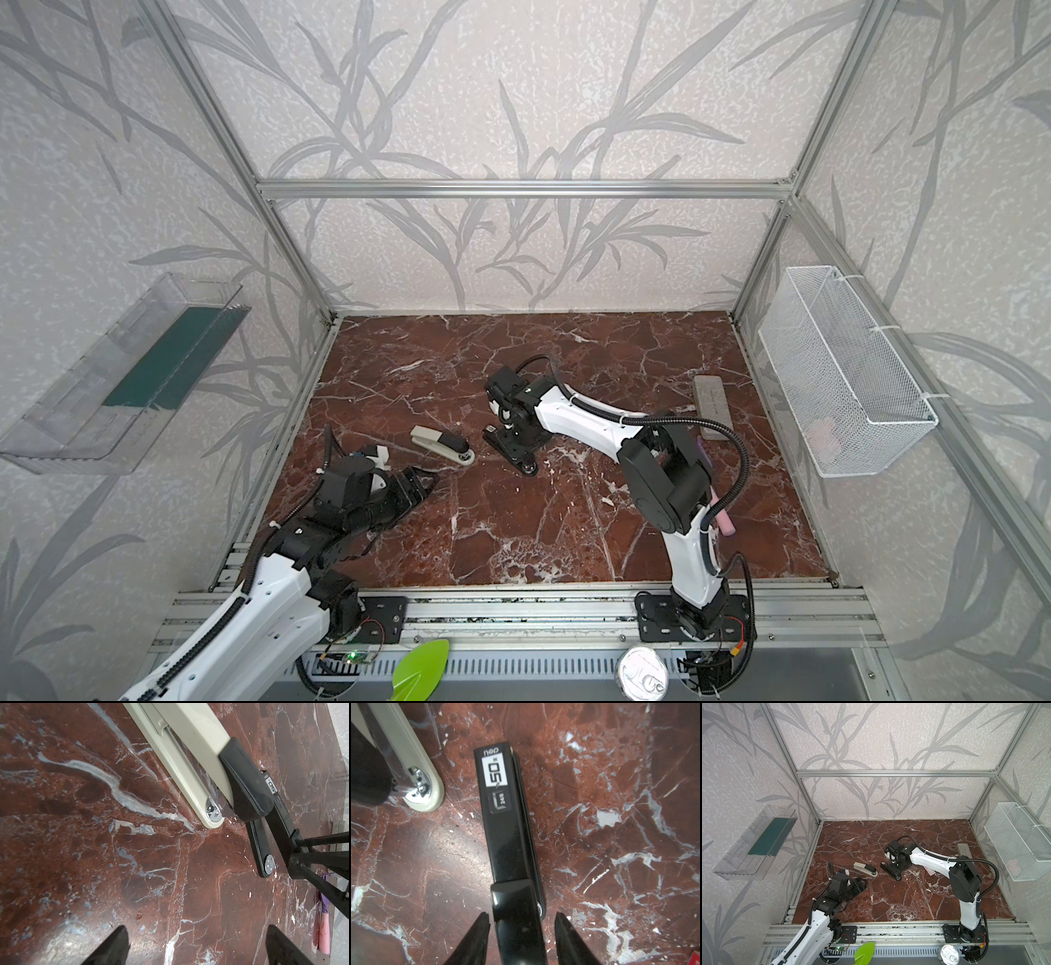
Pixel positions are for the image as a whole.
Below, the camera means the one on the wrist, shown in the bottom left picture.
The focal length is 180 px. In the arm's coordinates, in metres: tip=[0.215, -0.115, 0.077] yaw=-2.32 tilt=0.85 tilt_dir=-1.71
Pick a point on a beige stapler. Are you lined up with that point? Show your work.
Beige stapler: at (179, 729)
Going straight down, the gripper lands at: (135, 899)
Gap right in the picture ≈ 0.016 m
Gap up in the picture ≈ 0.119 m
Picture right, in the arm's axes = (cos(yaw), sin(yaw)) = (cos(-2.32), sin(-2.32)) = (-0.681, -0.732)
Picture up, in the arm's axes = (-sin(yaw), cos(yaw)) = (0.732, -0.681)
Move = gap right * picture right + gap up * picture up = 0.016 * (-0.681, -0.732) + 0.119 * (0.732, -0.681) = (0.076, -0.093) m
New position = tip + move = (0.215, -0.115) + (0.076, -0.093) = (0.291, -0.208) m
Distance to move = sqrt(0.076^2 + (-0.093)^2) = 0.120 m
Lined up (within 0.02 m)? 0.120 >= 0.02, so no
